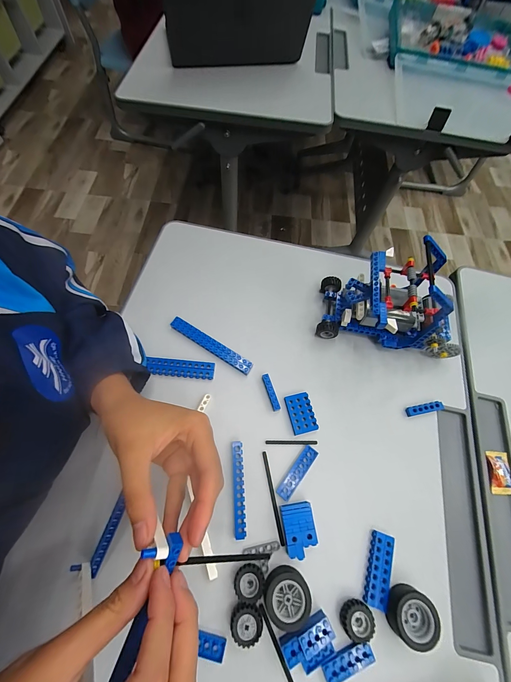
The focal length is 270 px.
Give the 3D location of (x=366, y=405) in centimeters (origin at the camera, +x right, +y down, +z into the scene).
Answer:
(14.5, 8.4, 35.5)

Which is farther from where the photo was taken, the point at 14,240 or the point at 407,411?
the point at 407,411

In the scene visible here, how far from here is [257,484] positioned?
1.021 ft

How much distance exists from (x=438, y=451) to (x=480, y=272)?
0.998 feet

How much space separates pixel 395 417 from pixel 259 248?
1.056 feet

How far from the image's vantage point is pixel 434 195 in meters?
1.442

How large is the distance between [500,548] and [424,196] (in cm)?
164.3

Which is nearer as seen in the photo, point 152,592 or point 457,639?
point 152,592

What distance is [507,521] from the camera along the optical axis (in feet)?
1.030

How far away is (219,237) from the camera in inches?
18.17

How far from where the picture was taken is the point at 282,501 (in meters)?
0.301

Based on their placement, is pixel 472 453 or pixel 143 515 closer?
pixel 143 515

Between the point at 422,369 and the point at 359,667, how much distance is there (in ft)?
1.045

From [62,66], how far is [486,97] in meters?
2.249

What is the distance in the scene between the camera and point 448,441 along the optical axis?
0.344m

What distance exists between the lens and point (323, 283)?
0.405m

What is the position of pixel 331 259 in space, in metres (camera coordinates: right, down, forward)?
(0.122, -0.131, 0.437)

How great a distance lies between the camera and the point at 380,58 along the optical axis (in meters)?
0.707

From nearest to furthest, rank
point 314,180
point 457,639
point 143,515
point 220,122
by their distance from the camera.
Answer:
point 143,515 → point 457,639 → point 220,122 → point 314,180

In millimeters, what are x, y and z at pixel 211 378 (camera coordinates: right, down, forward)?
(-57, 49, 356)

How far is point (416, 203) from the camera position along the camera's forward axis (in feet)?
4.679

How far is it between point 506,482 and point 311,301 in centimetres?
32.5

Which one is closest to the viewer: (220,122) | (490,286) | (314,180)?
(490,286)
